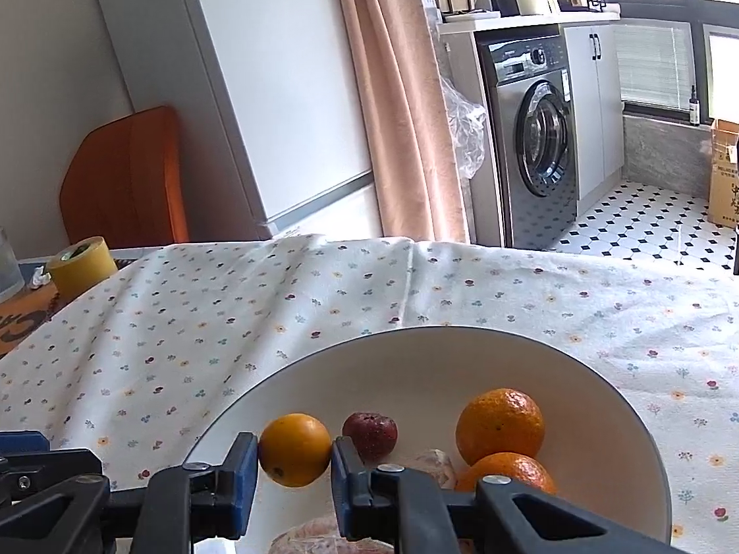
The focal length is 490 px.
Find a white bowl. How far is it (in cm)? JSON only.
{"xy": [633, 446], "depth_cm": 16.1}
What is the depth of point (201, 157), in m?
1.083
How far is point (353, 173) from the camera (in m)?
1.142
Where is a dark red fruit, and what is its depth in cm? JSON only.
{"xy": [371, 435], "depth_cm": 22.1}
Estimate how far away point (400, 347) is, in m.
0.258
